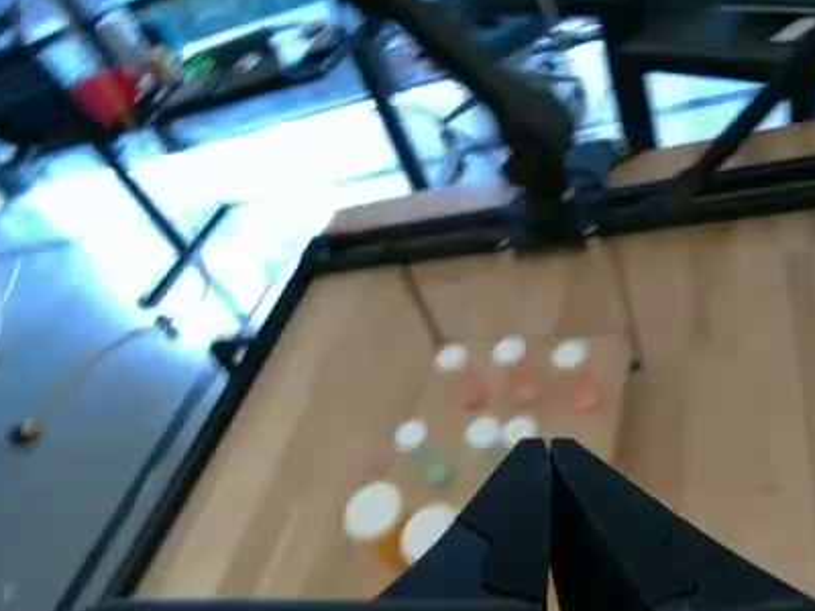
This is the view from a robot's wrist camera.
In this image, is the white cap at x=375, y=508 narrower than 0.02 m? No.
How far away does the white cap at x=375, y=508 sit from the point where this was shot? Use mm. Its depth is about 477 mm.
